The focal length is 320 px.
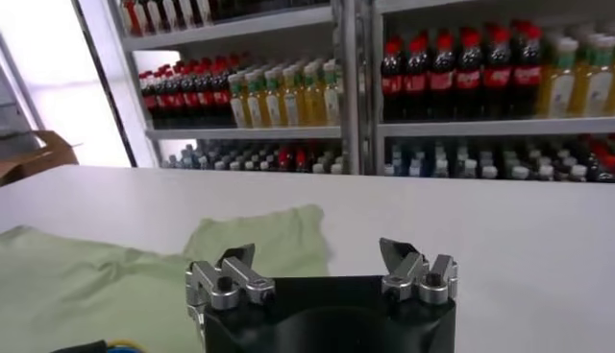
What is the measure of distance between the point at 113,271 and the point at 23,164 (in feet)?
8.427

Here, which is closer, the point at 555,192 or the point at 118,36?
the point at 555,192

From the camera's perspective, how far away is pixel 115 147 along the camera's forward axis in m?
2.408

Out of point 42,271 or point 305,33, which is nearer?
point 42,271

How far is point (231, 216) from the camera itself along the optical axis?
1.498 ft

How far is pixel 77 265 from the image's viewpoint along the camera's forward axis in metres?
0.392

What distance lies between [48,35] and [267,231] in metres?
2.688

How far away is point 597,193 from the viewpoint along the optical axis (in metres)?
0.395

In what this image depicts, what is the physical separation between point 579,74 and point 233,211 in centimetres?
90.2

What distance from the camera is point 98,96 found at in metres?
2.248

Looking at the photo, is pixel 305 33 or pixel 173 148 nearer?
pixel 305 33

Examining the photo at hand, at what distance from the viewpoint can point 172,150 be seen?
2.233m

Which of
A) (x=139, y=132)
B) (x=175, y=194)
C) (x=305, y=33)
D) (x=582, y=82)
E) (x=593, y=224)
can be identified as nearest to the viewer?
(x=593, y=224)

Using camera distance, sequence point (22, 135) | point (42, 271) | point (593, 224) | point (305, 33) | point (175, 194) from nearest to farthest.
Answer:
point (593, 224) → point (42, 271) → point (175, 194) → point (305, 33) → point (22, 135)

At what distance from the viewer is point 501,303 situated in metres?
0.267

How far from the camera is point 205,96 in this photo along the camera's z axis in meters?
1.182

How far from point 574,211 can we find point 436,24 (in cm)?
95.3

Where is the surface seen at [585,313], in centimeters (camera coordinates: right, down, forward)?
(21.8, 10.8, 24.9)

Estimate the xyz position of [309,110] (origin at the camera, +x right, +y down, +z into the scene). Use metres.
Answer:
(-0.004, -0.229, 1.074)

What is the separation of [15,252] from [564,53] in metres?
1.172

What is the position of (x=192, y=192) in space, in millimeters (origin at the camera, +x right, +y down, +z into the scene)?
(-207, 25, 549)

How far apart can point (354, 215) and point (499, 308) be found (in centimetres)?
19.6

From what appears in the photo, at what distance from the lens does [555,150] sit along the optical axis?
38.75 inches
